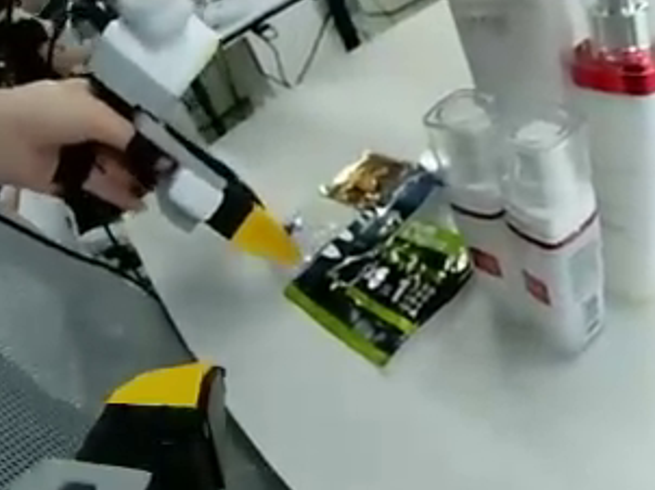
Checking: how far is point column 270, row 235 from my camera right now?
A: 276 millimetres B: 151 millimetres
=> A
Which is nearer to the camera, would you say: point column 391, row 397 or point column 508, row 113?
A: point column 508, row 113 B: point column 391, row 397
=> A
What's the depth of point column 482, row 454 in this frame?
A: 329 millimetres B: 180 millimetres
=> B
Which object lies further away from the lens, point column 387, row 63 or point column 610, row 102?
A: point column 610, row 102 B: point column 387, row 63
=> B
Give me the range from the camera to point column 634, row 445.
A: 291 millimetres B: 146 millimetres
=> B
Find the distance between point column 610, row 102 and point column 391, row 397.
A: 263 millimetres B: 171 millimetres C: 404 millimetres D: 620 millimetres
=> B
